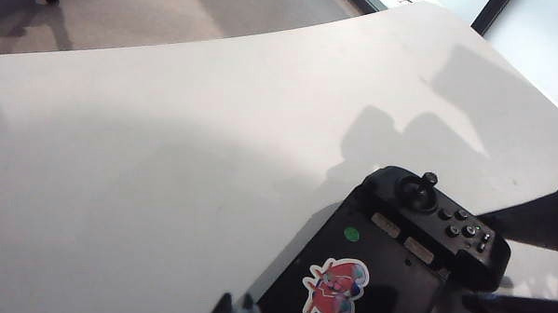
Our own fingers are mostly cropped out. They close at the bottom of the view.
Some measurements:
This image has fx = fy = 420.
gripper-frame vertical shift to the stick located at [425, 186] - 99 mm down.
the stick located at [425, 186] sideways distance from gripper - 115 mm right.
